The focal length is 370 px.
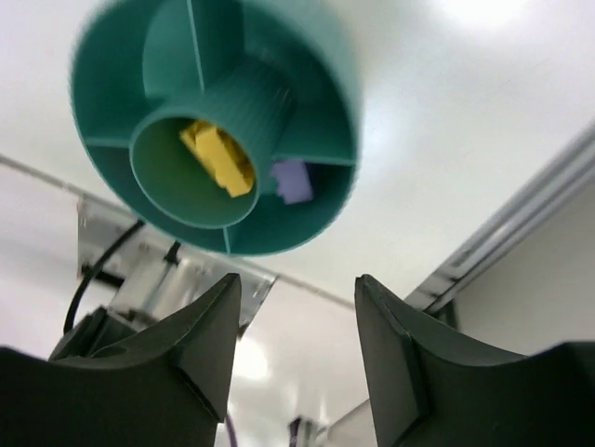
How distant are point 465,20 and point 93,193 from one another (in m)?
0.333

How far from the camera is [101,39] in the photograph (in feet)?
0.569

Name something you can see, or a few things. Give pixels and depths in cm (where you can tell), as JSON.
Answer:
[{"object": "teal bowl", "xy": [339, 88]}, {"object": "sorted lavender lego", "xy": [293, 180], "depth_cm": 23.1}, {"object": "yellow lego", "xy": [218, 158], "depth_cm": 15.6}]

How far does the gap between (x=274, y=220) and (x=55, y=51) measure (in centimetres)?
20.1

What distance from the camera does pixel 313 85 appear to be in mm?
228

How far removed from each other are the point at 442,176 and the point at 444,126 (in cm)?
4.1

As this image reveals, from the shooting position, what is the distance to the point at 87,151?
0.199m

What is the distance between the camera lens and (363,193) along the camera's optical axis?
29.8 centimetres

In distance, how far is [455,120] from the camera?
251 millimetres

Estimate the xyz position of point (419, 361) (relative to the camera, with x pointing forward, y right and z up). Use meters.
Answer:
(0.068, 0.021, -0.025)

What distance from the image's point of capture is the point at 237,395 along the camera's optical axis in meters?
0.550

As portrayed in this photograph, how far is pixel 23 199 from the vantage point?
1.163 feet

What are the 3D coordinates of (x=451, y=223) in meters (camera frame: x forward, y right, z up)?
(0.305, 0.123, 0.004)

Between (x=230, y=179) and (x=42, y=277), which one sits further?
(x=42, y=277)

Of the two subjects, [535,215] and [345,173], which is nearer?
[345,173]

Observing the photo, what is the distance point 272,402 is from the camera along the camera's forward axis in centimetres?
54.7

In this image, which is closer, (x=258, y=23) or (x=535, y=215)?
(x=258, y=23)

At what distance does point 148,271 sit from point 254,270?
10.0cm
